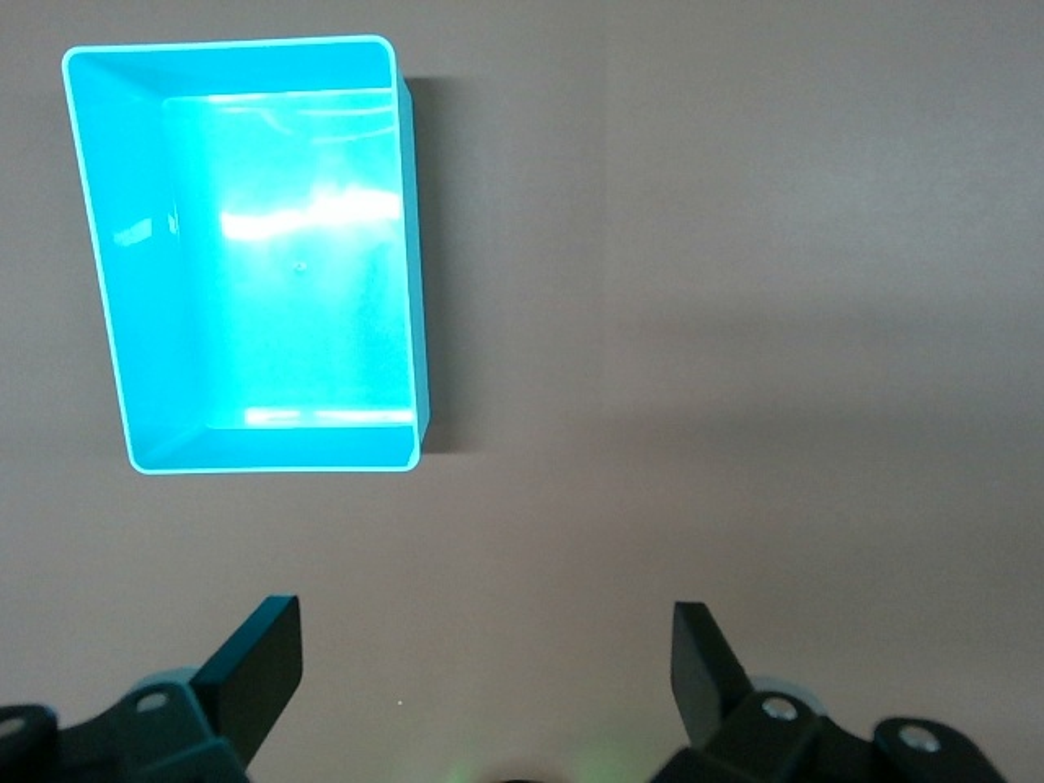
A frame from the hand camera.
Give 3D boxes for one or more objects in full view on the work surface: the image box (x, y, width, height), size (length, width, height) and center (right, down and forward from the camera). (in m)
- blue plastic bin: [64, 36, 365, 437], [0.326, 0.246, 0.092], [-0.204, -0.102, 0.532] m

